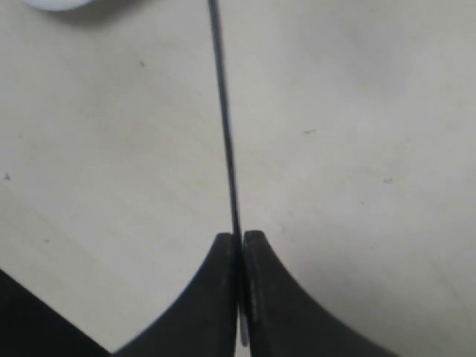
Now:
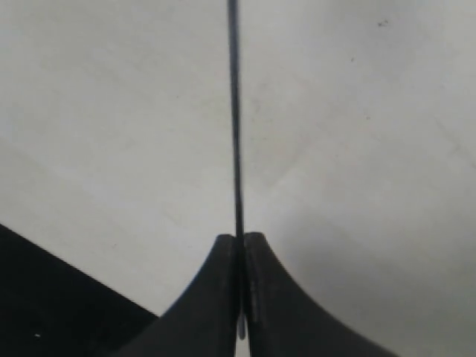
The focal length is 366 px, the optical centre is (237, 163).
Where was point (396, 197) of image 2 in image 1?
[390, 307]
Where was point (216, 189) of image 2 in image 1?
hidden
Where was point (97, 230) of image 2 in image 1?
[130, 311]
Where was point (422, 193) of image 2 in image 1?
[411, 306]
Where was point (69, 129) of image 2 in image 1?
[122, 226]
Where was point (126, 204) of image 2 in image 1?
[159, 292]
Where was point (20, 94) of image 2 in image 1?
[85, 196]
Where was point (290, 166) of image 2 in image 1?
[304, 274]
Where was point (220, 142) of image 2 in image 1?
hidden
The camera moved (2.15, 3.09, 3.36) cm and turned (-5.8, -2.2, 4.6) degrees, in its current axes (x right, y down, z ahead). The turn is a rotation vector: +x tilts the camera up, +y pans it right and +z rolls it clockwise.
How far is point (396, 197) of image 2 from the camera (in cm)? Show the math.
In image 1: (390, 307)
Lens distortion: small
Corrected for the turn = (390, 307) rotated by (5.8, 2.2, -4.6) degrees = (411, 255)
Disparity in y = 255 − 197 = 58 px
Pixels from centre = 255 − 163 = 92 px
Depth = (focal length × move down − pixels from centre × move ahead) ÷ disparity = (366 × 3.09 − 92 × 3.36) ÷ 58 = (1130.94 − 309.12) ÷ 58 = 821.82 ÷ 58 = 14.2 cm
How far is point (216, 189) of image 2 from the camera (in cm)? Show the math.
In image 1: hidden, so can't triangulate
Depth by eye ≈ 15.4 cm
